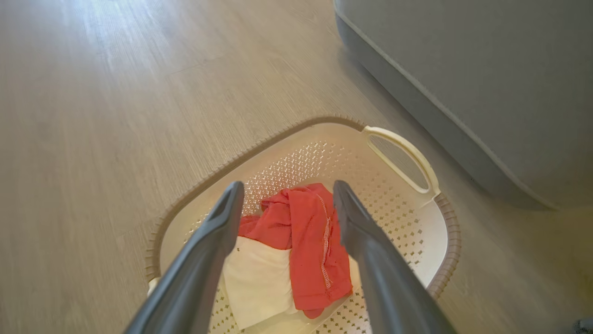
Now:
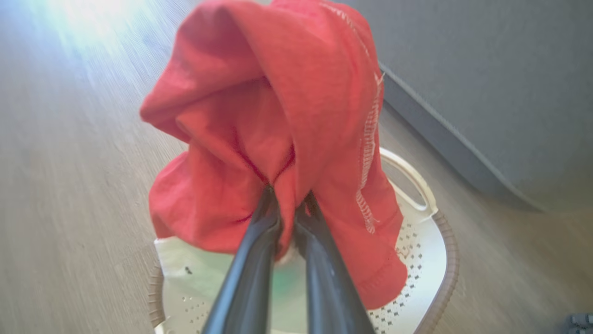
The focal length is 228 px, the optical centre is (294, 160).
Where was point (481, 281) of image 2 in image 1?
[484, 281]
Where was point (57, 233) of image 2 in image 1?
[64, 203]
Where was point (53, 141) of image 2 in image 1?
[69, 117]
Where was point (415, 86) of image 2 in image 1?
[422, 80]
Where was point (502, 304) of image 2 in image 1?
[505, 306]
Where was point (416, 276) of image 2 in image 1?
[415, 261]
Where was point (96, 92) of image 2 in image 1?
[114, 75]
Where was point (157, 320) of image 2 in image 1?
[153, 276]
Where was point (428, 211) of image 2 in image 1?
[431, 194]
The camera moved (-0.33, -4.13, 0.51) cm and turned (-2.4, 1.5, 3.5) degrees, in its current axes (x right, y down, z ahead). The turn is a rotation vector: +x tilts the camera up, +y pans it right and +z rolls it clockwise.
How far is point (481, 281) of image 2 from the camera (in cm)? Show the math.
In image 1: (484, 281)
Lens distortion: too large to triangulate
Depth ~ 37.5 cm
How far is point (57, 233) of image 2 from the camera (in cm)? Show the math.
In image 1: (64, 203)
Lens distortion: too large to triangulate
Depth ~ 37.5 cm
